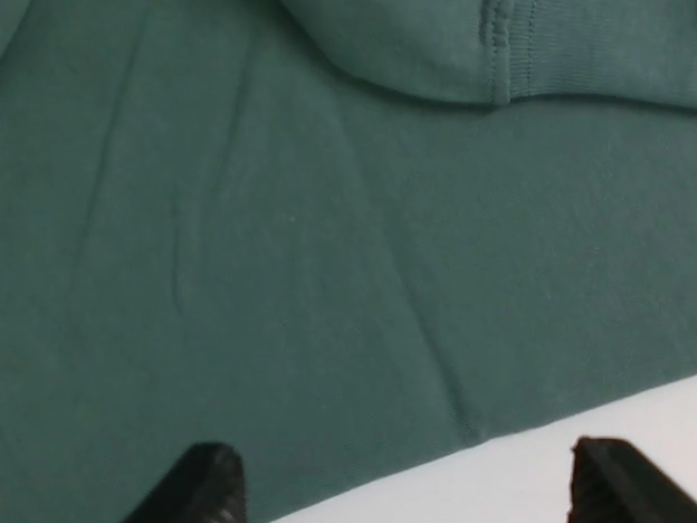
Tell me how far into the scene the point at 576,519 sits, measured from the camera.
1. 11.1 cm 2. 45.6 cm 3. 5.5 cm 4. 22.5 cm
1
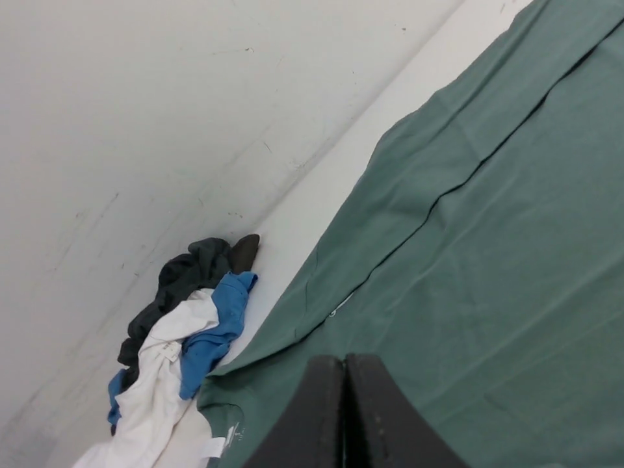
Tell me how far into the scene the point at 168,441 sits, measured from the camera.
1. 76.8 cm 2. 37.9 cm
1
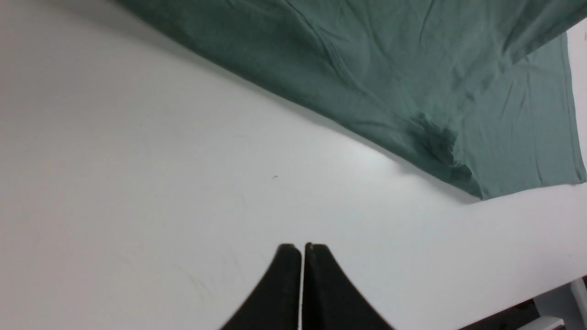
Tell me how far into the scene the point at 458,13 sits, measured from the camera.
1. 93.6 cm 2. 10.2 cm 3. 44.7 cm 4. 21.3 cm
3
